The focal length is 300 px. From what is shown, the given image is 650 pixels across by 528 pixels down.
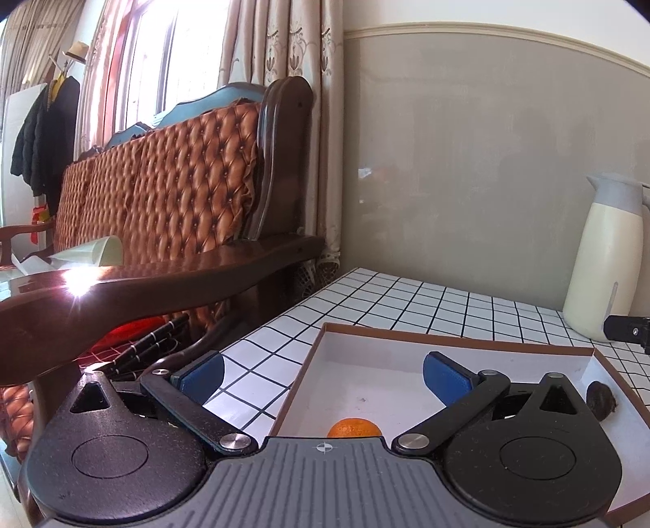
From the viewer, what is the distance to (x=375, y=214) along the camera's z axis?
0.637m

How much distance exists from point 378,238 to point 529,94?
45.7 centimetres

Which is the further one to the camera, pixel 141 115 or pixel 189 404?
pixel 141 115

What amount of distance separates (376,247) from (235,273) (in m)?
0.346

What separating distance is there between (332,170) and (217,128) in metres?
0.267

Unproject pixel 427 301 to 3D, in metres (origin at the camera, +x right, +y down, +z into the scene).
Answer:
(0.174, 0.036, 0.494)

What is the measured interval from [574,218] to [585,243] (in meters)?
0.102

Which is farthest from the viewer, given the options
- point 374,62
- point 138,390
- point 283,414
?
point 374,62

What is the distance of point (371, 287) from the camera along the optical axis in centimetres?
54.2

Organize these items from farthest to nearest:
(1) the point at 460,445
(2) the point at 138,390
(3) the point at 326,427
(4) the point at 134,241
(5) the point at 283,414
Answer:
(4) the point at 134,241 → (3) the point at 326,427 → (5) the point at 283,414 → (2) the point at 138,390 → (1) the point at 460,445

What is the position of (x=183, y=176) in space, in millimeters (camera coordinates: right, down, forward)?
(-317, -234, 604)

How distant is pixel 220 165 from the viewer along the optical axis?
0.551 metres

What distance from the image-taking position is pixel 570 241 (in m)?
0.443

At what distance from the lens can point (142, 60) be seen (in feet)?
4.026

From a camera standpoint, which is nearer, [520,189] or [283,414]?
[283,414]

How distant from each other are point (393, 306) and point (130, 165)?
2.849ft

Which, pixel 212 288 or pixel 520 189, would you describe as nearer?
pixel 212 288

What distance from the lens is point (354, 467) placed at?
2.11 inches

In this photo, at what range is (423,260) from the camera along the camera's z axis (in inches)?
24.00

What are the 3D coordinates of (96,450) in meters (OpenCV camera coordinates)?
(-0.051, 0.038, 0.045)

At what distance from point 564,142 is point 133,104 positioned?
80.05 inches

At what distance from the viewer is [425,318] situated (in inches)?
16.99

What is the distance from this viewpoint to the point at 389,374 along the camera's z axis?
29.6 centimetres
